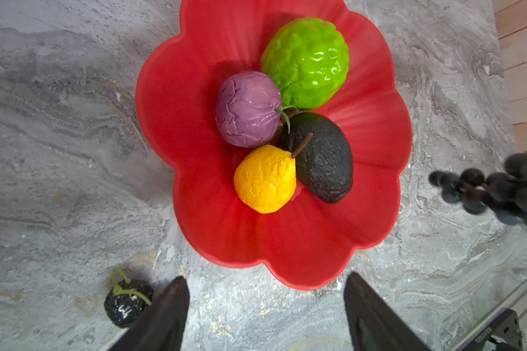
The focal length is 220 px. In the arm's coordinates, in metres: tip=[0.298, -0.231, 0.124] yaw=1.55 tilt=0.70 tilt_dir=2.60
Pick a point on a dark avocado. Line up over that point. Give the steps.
Dark avocado: pixel (325, 159)
Going straight down, the gripper lands at: (227, 251)
Gap right in the image ≈ 0.080 m
Gap up in the image ≈ 0.063 m
Image right, in the arm's axes = (cos(yaw), sin(yaw)) = (cos(1.55), sin(1.55)) = (0.021, 1.000)
Image up, in the arm's axes = (-sin(yaw), cos(yaw)) = (-1.000, 0.021)
Move = gap right · image right + gap up · image up = 0.080 · (0.021, 1.000) + 0.063 · (-1.000, 0.021) = (-0.061, 0.081) m
Target = tip + move = (0.298, -0.231) + (-0.061, 0.081) = (0.237, -0.150) m
Length of the move = √((-0.061)² + 0.081²) = 0.101 m
Lined up before moving (within 0.02 m)? 0.101 ≥ 0.02, so no
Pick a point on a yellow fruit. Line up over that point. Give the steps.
Yellow fruit: pixel (264, 180)
Going straight down, the gripper lands at: (227, 251)
Gap right in the image ≈ 0.027 m
Gap up in the image ≈ 0.047 m
Image right, in the arm's axes = (cos(yaw), sin(yaw)) = (cos(1.55), sin(1.55)) = (0.021, 1.000)
Image up, in the arm's axes = (-sin(yaw), cos(yaw)) = (-1.000, 0.021)
Move = gap right · image right + gap up · image up = 0.027 · (0.021, 1.000) + 0.047 · (-1.000, 0.021) = (-0.046, 0.028) m
Target = tip + move = (0.298, -0.231) + (-0.046, 0.028) = (0.252, -0.203) m
Length of the move = √((-0.046)² + 0.028²) = 0.054 m
Lined up before moving (within 0.02 m)? 0.054 ≥ 0.02, so no
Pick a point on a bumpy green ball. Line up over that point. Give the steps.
Bumpy green ball: pixel (307, 61)
Going straight down, the gripper lands at: (227, 251)
Gap right in the image ≈ 0.054 m
Gap up in the image ≈ 0.132 m
Image right, in the arm's axes = (cos(yaw), sin(yaw)) = (cos(1.55), sin(1.55)) = (0.021, 1.000)
Image up, in the arm's axes = (-sin(yaw), cos(yaw)) = (-1.000, 0.021)
Move = gap right · image right + gap up · image up = 0.054 · (0.021, 1.000) + 0.132 · (-1.000, 0.021) = (-0.131, 0.057) m
Target = tip + move = (0.298, -0.231) + (-0.131, 0.057) = (0.167, -0.174) m
Length of the move = √((-0.131)² + 0.057²) = 0.143 m
Lined up before moving (within 0.02 m)? 0.143 ≥ 0.02, so no
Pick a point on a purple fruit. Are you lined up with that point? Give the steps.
Purple fruit: pixel (247, 109)
Going straight down, the gripper lands at: (227, 251)
Gap right in the image ≈ 0.010 m
Gap up in the image ≈ 0.094 m
Image right, in the arm's axes = (cos(yaw), sin(yaw)) = (cos(1.55), sin(1.55)) = (0.021, 1.000)
Image up, in the arm's axes = (-sin(yaw), cos(yaw)) = (-1.000, 0.021)
Move = gap right · image right + gap up · image up = 0.010 · (0.021, 1.000) + 0.094 · (-1.000, 0.021) = (-0.094, 0.012) m
Target = tip + move = (0.298, -0.231) + (-0.094, 0.012) = (0.204, -0.219) m
Length of the move = √((-0.094)² + 0.012²) = 0.095 m
Lined up (within 0.02 m)? 0.095 ≥ 0.02, so no
